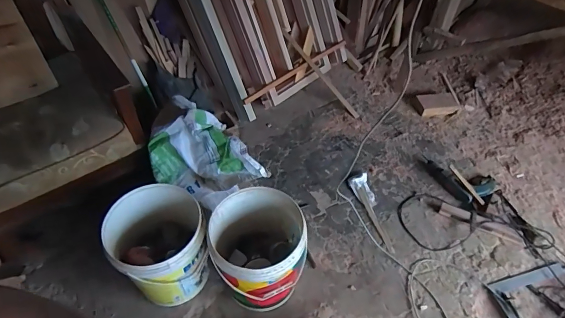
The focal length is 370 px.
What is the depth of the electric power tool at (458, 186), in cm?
173.3
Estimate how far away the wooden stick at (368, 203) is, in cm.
161.9
